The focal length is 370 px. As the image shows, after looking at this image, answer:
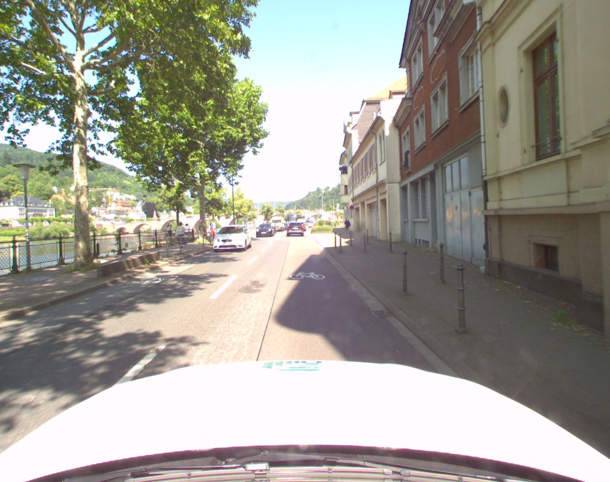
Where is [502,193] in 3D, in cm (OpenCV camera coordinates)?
(437, -105, 832)

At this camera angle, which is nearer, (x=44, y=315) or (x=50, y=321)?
(x=50, y=321)

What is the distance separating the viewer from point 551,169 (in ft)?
20.6

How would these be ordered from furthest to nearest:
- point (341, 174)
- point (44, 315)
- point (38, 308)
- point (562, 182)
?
point (341, 174) → point (38, 308) → point (44, 315) → point (562, 182)

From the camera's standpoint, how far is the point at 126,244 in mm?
20515

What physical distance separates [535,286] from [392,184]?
1625 centimetres

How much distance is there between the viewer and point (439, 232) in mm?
15427

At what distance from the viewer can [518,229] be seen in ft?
24.8

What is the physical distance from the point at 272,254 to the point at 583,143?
43.7 feet

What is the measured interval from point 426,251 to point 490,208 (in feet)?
21.9

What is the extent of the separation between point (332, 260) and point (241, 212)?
5007cm

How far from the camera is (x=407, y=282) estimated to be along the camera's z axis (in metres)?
8.48

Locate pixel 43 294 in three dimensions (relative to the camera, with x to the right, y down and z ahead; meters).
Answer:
(-5.95, 1.19, 8.09)

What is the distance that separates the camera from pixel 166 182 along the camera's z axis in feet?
104

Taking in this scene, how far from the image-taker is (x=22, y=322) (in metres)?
6.05

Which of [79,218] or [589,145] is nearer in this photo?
[589,145]

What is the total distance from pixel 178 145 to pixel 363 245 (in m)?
13.9

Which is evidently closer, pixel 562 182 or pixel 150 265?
pixel 562 182

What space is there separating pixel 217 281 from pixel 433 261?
21.9 feet

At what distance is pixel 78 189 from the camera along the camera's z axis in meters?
12.1

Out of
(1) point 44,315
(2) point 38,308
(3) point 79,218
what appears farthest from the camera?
(3) point 79,218

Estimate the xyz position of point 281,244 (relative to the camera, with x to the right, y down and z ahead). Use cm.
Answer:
(-151, 22, 2314)

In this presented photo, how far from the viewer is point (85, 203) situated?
40.2ft
